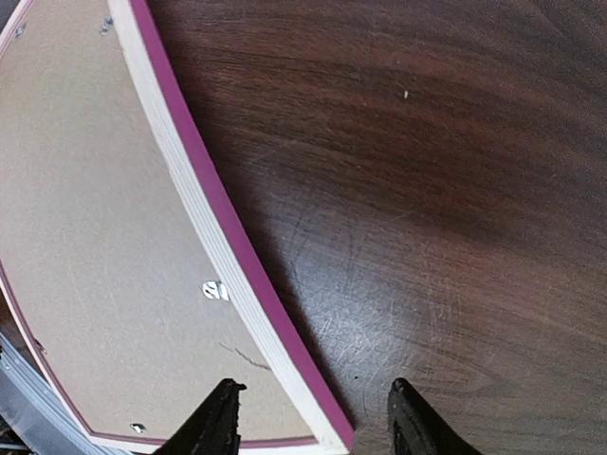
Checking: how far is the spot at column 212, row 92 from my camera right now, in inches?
6.1

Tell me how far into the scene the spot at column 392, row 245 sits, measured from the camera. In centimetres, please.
14.7

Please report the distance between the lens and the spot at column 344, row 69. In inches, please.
5.3

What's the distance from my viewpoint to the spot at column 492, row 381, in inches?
5.8

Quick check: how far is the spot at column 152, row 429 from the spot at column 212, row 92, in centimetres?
29.4

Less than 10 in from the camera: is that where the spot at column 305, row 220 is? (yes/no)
Yes

